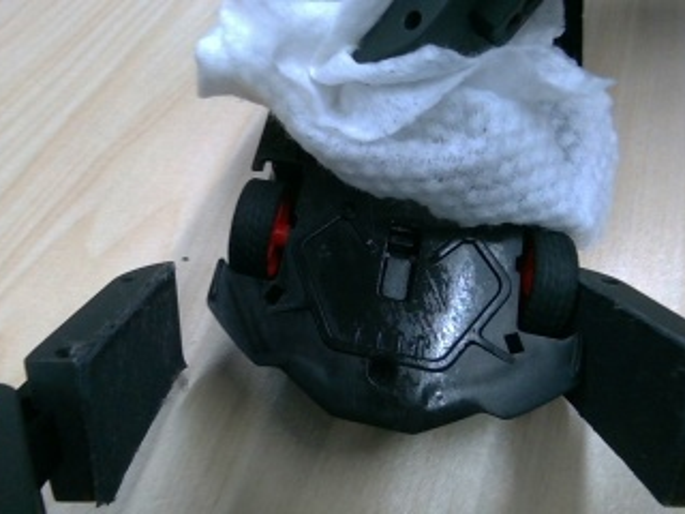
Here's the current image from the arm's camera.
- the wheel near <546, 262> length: 1.7 cm
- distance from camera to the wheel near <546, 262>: 7.7 cm
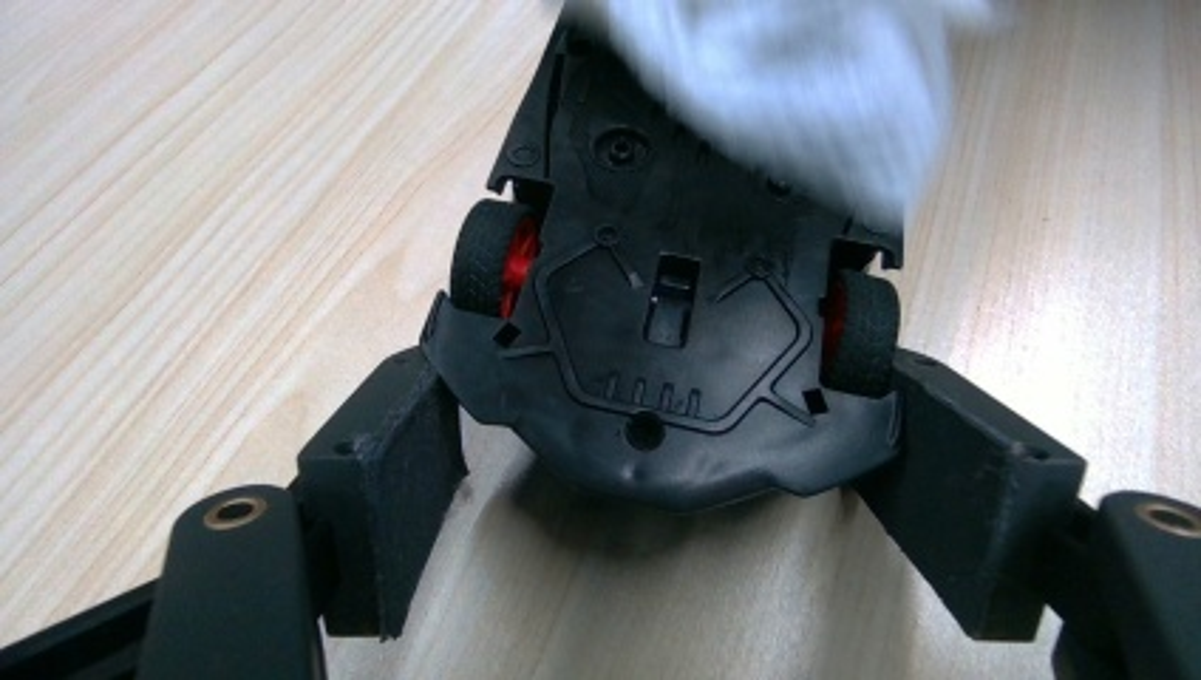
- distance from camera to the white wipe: 8.3 cm
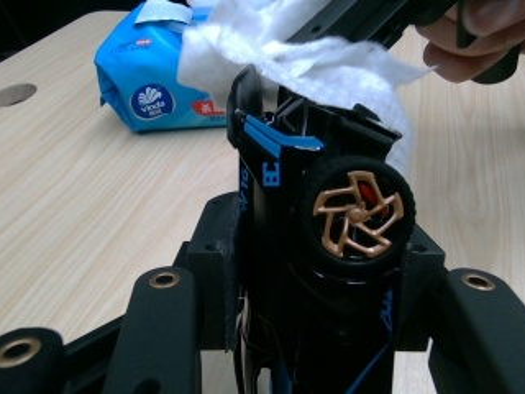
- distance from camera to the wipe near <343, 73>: 8.0 cm
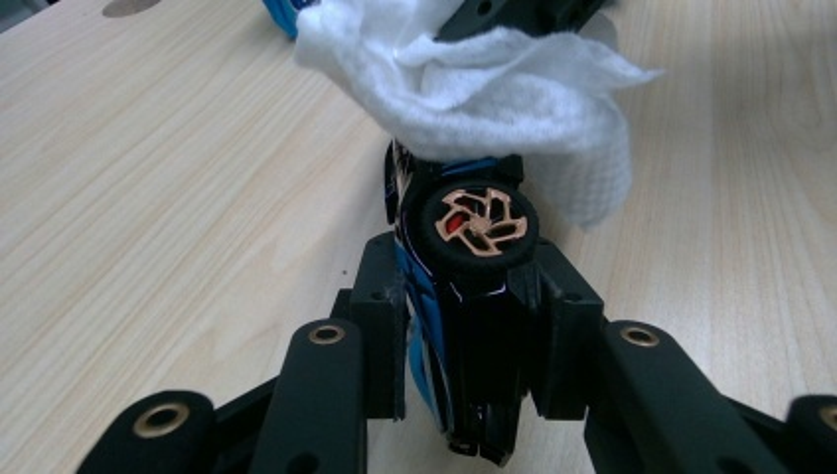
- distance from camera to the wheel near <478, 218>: 7.0 cm
